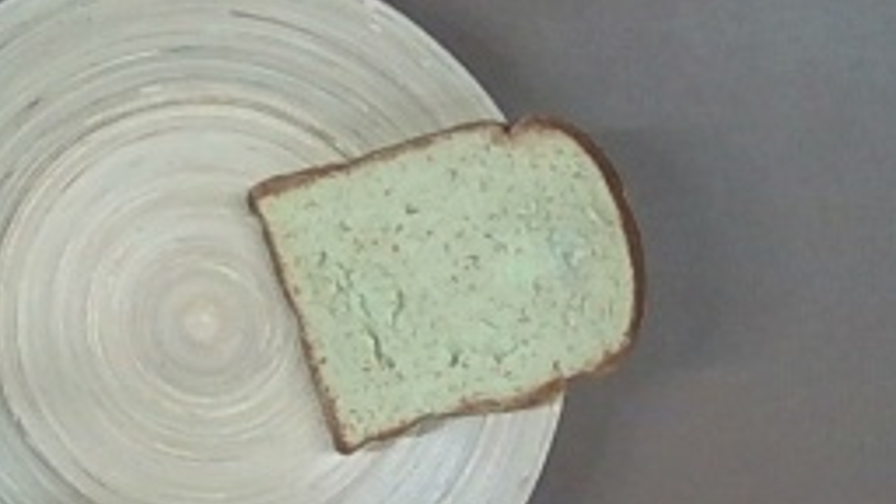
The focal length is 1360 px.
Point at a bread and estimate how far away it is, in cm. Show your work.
Position in the image: (463, 278)
Edges: (298, 321), (635, 227)
Apparent span = √((635 − 298)² + (321 − 227)²) = 350 px
True span ≈ 14.1 cm
Distance from the camera = focal length × true span / apparent span = 1360 × 14.1 / 350 = 54.8 cm
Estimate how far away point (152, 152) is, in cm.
56.3
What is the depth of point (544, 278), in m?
0.51
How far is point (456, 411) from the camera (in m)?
0.53
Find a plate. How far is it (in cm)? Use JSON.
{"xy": [68, 365], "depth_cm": 57.7}
